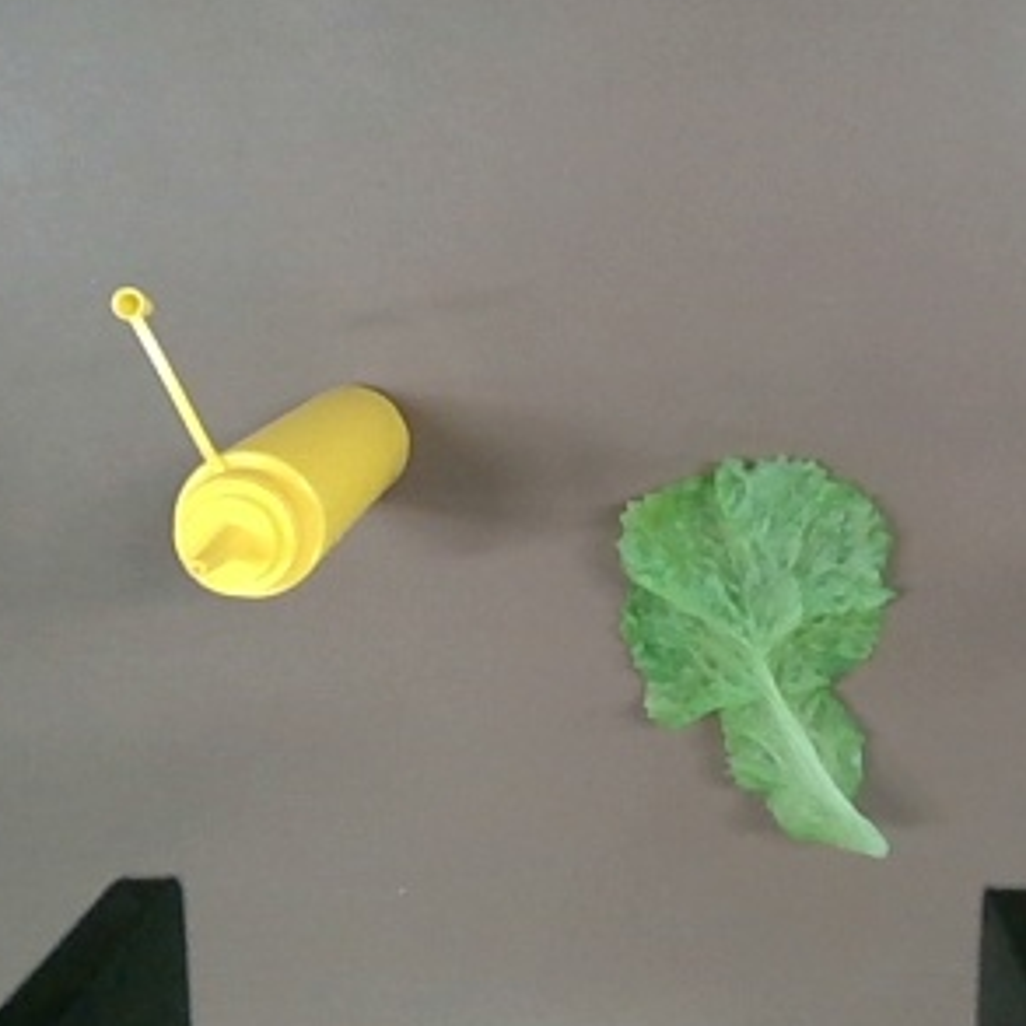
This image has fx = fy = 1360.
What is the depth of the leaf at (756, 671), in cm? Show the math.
True size ≈ 13.7 cm
Endpoints: (756, 463), (756, 793)
Size in the image = 793 - 463 = 330 px
Depth = focal length * true size / size in the image = 1360 * 13.7 / 330 = 56.5 cm
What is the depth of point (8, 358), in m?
0.56
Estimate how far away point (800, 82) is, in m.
0.53
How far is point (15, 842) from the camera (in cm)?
59.3
